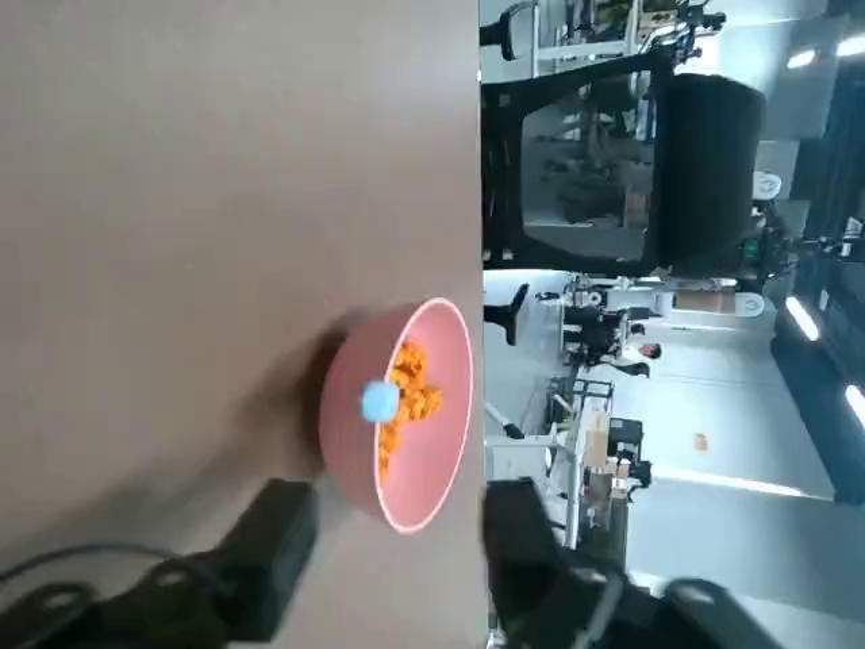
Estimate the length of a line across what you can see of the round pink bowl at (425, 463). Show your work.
Actual size ≈ 11.0 cm
Opposite edges: (377, 517), (413, 304)
Apparent size = sqrt((413 - 377)^2 + (517 - 304)^2) = 216 px
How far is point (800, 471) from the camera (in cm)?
570.4
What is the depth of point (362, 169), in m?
0.321
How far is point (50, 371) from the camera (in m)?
0.157
